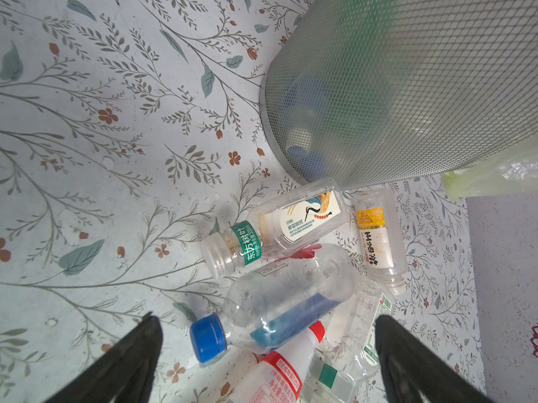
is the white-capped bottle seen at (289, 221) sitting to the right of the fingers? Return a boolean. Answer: true
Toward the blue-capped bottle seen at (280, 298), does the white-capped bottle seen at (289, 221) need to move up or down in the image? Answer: down
